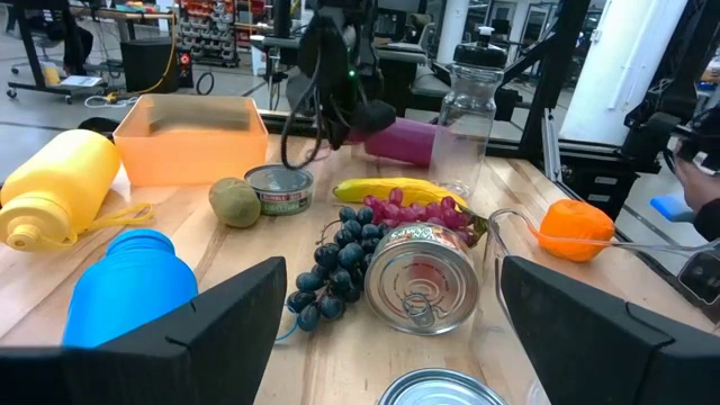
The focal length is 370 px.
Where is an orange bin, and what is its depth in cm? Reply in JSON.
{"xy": [188, 152], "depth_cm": 46.5}
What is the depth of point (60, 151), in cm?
36.2
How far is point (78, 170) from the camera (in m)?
0.349
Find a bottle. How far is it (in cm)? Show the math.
Pixel: (468, 108)
Edges: (440, 113), (492, 123)
Size in pixels = sqrt((492 - 440)**2 + (123 - 113)**2) = 53 px
True size ~ 7.2 cm
Depth = focal length * true size / size in pixels = 370 * 7.2 / 53 = 50.3 cm
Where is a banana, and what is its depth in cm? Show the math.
Pixel: (421, 191)
Edges: (334, 188), (452, 192)
Size in pixels = sqrt((452 - 334)**2 + (192 - 188)**2) = 118 px
True size ~ 15.3 cm
Depth = focal length * true size / size in pixels = 370 * 15.3 / 118 = 48.0 cm
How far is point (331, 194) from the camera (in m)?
0.505
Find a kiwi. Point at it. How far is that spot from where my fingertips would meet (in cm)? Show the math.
Where the fingertips would meet: pixel (396, 269), depth ~ 11.0 cm
Kiwi: pixel (233, 197), depth ~ 38.9 cm
Forward = object depth - fingertip depth = 38.9 - 11.0 = 27.9 cm
Right of the fingertips ~ -14.9 cm
Down from the fingertips ~ -2.8 cm
Total distance = sqrt(forward**2 + right**2 + down**2) = sqrt(27.9**2 + (-14.9)**2 + (-2.8)**2) = 31.8 cm
